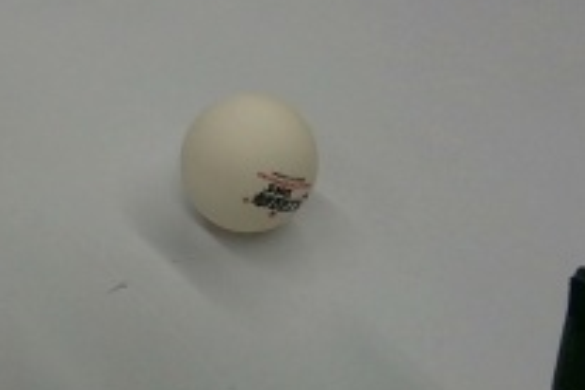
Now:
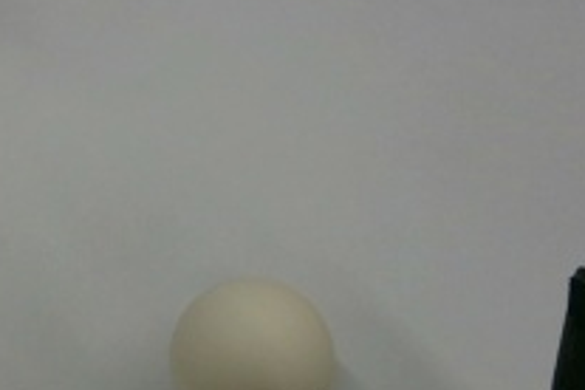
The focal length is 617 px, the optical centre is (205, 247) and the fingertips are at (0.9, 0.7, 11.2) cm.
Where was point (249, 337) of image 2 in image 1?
[247, 125]
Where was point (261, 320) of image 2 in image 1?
[256, 118]
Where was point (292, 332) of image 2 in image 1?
[282, 124]
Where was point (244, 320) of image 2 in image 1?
[241, 119]
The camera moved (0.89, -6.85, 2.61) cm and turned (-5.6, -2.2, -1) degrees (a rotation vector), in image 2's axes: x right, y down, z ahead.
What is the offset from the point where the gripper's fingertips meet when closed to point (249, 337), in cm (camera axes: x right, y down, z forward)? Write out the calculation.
In image 1: (247, 125)
Lens distortion: small
Corrected for the turn = (247, 125) rotated by (5.6, 2.2, 1) degrees = (275, 61)
Shift in y = 61 − 337 = -276 px
Pixels from centre = 61 − 247 = -186 px
Depth = (focal length × move down − pixels from centre × move ahead) ÷ shift = (617 × (-6.85) − (-186) × 2.61) ÷ (-276) = (-4226.45 − (-485.46)) ÷ (-276) = -3740.99 ÷ (-276) = 13.6 cm
Right of the camera = (x − centre x) × depth ÷ focal length = (249 − 205) × 13.6 ÷ 617 = 1.0 cm
Down from the camera = (y − centre y) × depth ÷ focal length = (337 − 247) × 13.6 ÷ 617 = 2.0 cm
From the fingertips = (right, down, depth) − fingertips = (1.0, 2.0, 13.6) − (0.9, 0.7, 11.2) = (0.1, 1.3, 2.4) cm
Between the fingers? no
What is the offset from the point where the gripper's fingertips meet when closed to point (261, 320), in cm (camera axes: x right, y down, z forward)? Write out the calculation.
In image 1: (256, 118)
Lens distortion: small
Corrected for the turn = (256, 118) rotated by (5.6, 2.2, 1) degrees = (284, 54)
Shift in y = 54 − 320 = -266 px
Pixels from centre = 54 − 247 = -193 px
Depth = (focal length × move down − pixels from centre × move ahead) ÷ shift = (617 × (-6.85) − (-193) × 2.61) ÷ (-266) = (-4226.45 − (-503.73)) ÷ (-266) = -3722.72 ÷ (-266) = 14.0 cm
Right of the camera = (x − centre x) × depth ÷ focal length = (261 − 205) × 14.0 ÷ 617 = 1.3 cm
Down from the camera = (y − centre y) × depth ÷ focal length = (320 − 247) × 14.0 ÷ 617 = 1.7 cm
From the fingertips = (right, down, depth) − fingertips = (1.3, 1.7, 14.0) − (0.9, 0.7, 11.2) = (0.4, 1.0, 2.8) cm
Between the fingers? no
